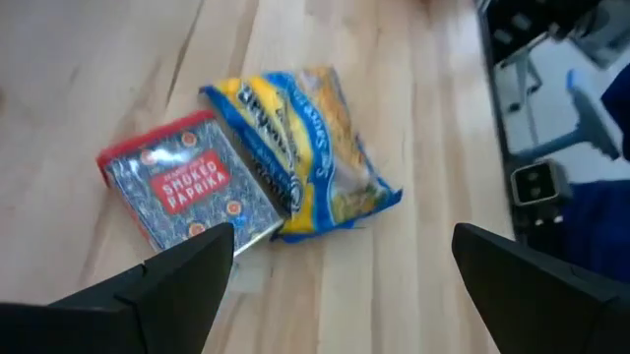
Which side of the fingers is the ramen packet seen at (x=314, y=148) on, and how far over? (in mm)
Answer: From here, 13 mm left.
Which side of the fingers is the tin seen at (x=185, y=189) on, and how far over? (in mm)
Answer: From here, 79 mm left.
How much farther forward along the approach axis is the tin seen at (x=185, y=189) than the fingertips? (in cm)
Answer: 5.8 cm more.
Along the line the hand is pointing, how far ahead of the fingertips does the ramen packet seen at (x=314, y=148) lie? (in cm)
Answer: 12.3 cm forward.
